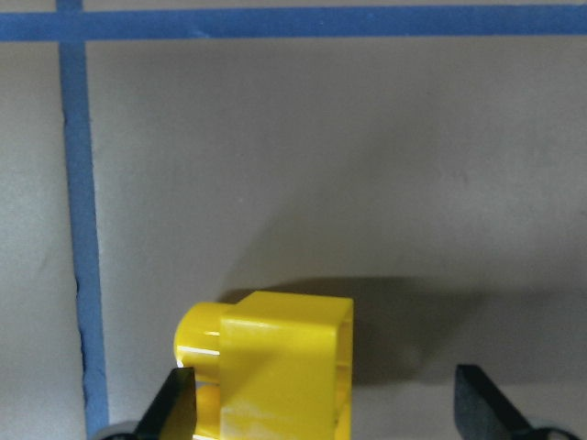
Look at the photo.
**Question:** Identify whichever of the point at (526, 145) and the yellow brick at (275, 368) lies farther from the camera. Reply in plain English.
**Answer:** Between the yellow brick at (275, 368) and the point at (526, 145), the one that lies farther from the camera is the point at (526, 145).

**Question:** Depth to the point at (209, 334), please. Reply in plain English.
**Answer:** The scene depth at the point at (209, 334) is 5.7 inches.

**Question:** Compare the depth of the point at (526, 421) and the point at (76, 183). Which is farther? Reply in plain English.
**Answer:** Measured from the camera, the farther of the point at (526, 421) and the point at (76, 183) is the point at (76, 183).

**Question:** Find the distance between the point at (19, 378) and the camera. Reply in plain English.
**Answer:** The point at (19, 378) lies at roughly 7.0 inches from the camera.

